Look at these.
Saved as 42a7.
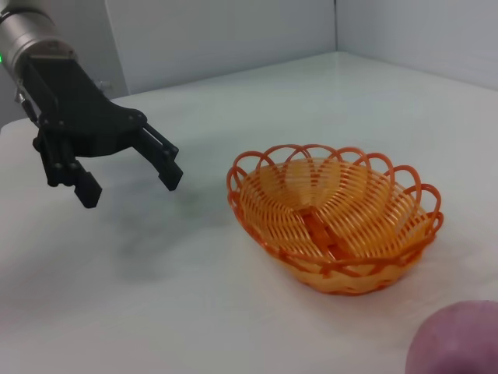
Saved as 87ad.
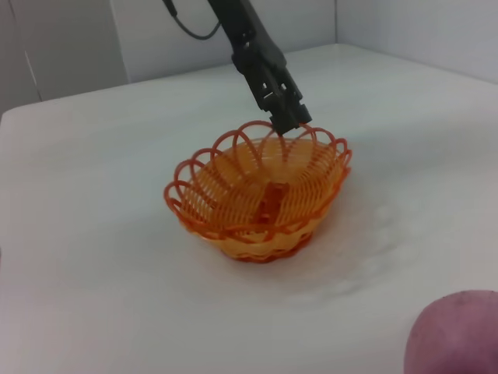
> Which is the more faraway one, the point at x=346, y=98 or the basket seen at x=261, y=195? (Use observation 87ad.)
The point at x=346, y=98.
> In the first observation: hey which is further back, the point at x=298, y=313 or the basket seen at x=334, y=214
The basket seen at x=334, y=214.
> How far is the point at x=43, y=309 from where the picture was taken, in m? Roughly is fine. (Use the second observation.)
0.30 m.
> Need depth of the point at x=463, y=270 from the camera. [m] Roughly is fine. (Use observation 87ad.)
0.28 m.
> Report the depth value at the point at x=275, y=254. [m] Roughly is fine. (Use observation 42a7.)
0.26 m.
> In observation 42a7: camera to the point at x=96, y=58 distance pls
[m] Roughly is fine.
0.91 m.
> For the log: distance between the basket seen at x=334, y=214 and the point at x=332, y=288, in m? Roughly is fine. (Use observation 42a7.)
0.09 m.
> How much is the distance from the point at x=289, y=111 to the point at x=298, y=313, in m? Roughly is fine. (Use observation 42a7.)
0.38 m.
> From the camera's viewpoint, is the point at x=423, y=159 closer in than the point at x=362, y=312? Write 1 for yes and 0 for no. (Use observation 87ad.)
0
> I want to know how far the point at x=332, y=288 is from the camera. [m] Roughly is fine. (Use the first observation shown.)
0.27 m.
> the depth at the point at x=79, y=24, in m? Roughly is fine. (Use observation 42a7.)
0.87 m.
